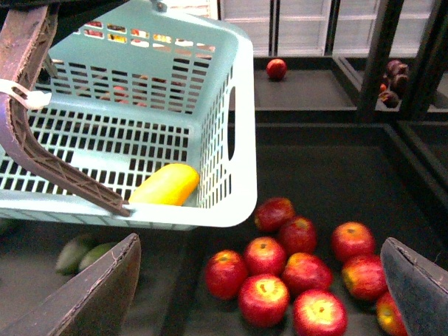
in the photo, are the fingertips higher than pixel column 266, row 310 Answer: Yes.
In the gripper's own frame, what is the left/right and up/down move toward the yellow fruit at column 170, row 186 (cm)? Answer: You'd move 10.4 cm to the left and 14.8 cm down.
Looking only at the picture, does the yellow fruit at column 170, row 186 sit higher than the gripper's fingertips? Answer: Yes.
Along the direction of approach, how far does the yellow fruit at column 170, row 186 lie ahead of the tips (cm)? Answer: 28.4 cm ahead.
